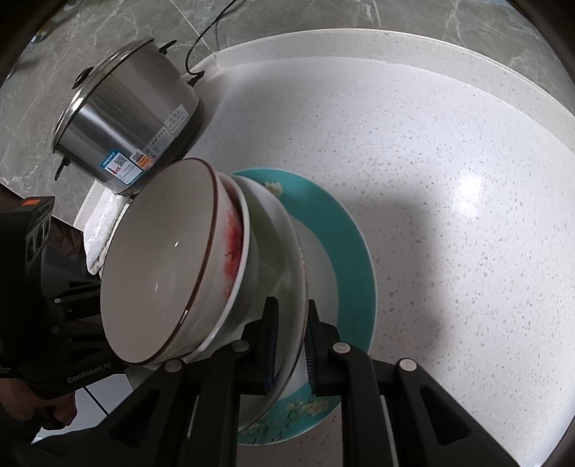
| red-patterned bowl pixel | (235, 244) |
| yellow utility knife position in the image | Not in the image. |
